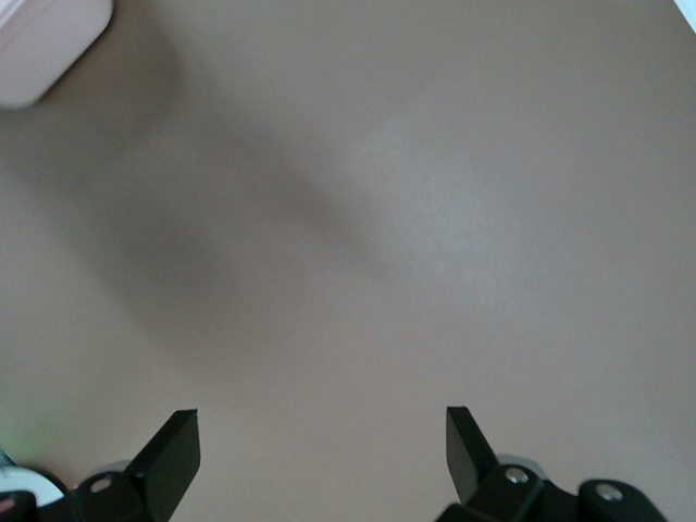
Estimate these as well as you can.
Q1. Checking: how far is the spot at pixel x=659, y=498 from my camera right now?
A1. 0.522 m

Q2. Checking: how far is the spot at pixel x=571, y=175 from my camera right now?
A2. 0.469 m

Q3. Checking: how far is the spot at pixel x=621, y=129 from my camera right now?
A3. 0.458 m

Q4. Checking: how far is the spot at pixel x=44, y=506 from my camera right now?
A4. 0.104 m

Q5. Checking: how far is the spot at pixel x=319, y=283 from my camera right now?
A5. 0.511 m

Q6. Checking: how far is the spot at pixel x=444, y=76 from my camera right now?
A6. 0.463 m

